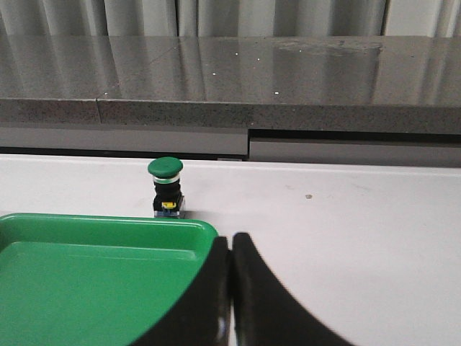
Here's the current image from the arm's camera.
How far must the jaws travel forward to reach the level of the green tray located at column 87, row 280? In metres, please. 0.182 metres
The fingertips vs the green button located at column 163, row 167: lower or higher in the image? Lower
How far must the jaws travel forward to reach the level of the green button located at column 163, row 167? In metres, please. 0.258 metres
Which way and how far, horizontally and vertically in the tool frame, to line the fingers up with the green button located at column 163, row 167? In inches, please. 2.9 inches to the left, 2.6 inches down
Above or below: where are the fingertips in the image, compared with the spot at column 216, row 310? Above
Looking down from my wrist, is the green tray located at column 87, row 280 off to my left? Yes
